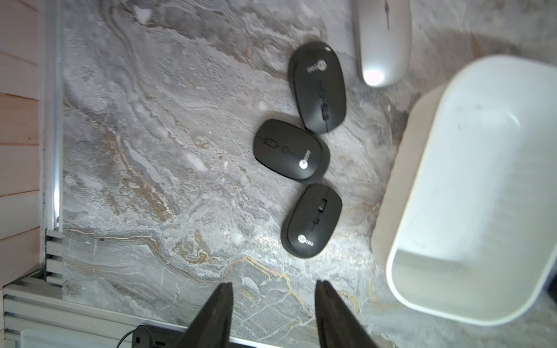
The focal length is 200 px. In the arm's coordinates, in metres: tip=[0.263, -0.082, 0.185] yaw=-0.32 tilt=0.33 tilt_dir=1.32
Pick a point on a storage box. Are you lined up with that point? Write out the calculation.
Storage box: pixel (482, 180)
Spot straight below the gripper: (276, 198)
Offset right in the picture ~ 0.262 m
Offset up in the picture ~ 0.027 m
Picture right, in the arm's axes = (cos(yaw), sin(yaw)) = (cos(-0.32), sin(-0.32)) = (0.949, -0.315)
Picture up, in the arm's axes = (-sin(yaw), cos(yaw)) = (0.315, 0.949)
Move = offset right * picture right + offset up * picture up = 0.262 * (0.949, -0.315) + 0.027 * (0.315, 0.949) = (0.257, -0.057) m
Target = tip + move = (0.263, -0.082) + (0.257, -0.057) = (0.520, -0.139) m
Length of the move = sqrt(0.257**2 + (-0.057)**2) = 0.263 m
Lined up (within 0.02 m)? 0.263 >= 0.02, so no
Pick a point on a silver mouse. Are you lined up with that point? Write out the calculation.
Silver mouse: pixel (383, 42)
Spot straight below the gripper: (276, 198)
Offset right in the picture ~ 0.116 m
Offset up in the picture ~ 0.171 m
Picture right, in the arm's axes = (cos(yaw), sin(yaw)) = (cos(-0.32), sin(-0.32)) = (0.949, -0.315)
Picture up, in the arm's axes = (-sin(yaw), cos(yaw)) = (0.315, 0.949)
Move = offset right * picture right + offset up * picture up = 0.116 * (0.949, -0.315) + 0.171 * (0.315, 0.949) = (0.164, 0.126) m
Target = tip + move = (0.263, -0.082) + (0.164, 0.126) = (0.427, 0.044) m
Length of the move = sqrt(0.164**2 + 0.126**2) = 0.207 m
Lined up (within 0.02 m)? 0.207 >= 0.02, so no
